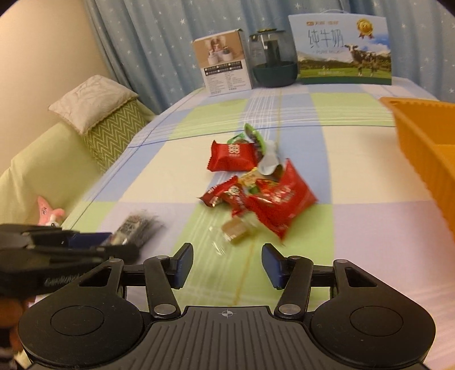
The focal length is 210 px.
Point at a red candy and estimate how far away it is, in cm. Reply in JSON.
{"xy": [228, 157], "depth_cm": 26.0}
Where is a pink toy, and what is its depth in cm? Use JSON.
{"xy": [49, 216], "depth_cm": 87.5}
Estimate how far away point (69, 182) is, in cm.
99.9
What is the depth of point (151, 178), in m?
0.323
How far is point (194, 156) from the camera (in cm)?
33.5
